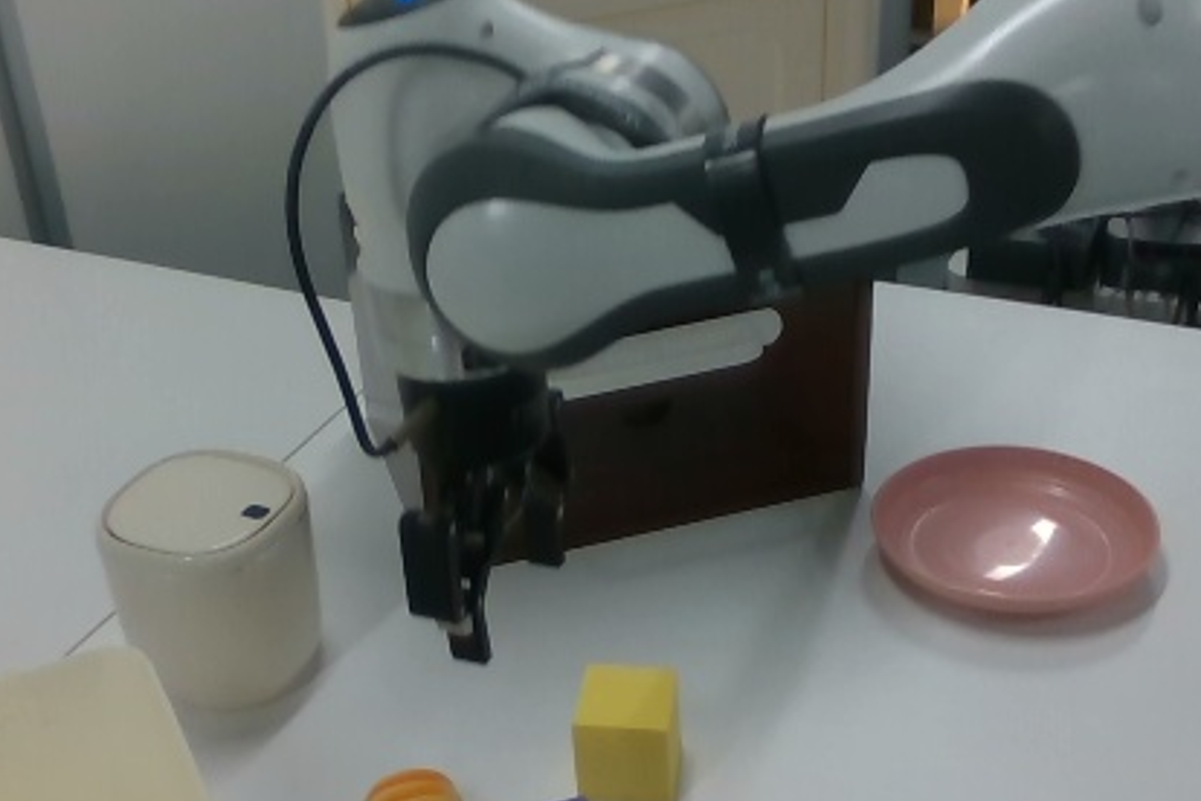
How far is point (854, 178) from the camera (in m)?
0.622
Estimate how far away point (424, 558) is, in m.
0.868
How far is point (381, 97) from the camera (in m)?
0.759
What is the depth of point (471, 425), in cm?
84.9
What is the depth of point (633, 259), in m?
0.661
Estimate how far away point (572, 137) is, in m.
0.680
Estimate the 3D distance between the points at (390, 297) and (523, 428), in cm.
9.7
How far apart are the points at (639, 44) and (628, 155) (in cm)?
10.9
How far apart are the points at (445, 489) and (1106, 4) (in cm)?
39.4
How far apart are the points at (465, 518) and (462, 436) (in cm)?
4.6
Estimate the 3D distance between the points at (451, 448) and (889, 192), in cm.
29.8
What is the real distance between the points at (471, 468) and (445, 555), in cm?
4.5
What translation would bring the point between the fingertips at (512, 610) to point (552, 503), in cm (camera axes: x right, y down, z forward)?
2.2, -5.8, 0.4
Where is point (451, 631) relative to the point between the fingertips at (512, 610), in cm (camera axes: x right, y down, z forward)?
-3.2, 0.6, -5.3
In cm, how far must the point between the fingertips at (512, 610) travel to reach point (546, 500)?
6.2
